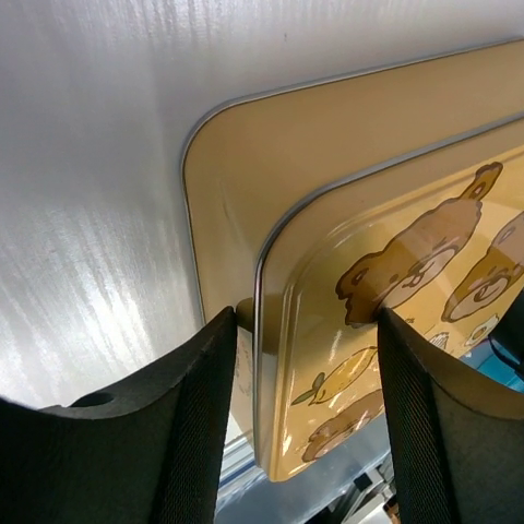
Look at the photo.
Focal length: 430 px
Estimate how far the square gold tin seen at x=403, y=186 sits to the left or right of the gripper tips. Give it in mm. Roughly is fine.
right by 26 mm
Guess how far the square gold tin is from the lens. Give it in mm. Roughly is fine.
around 108 mm
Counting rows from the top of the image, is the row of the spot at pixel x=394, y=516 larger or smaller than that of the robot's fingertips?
larger
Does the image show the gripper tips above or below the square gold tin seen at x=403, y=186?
below
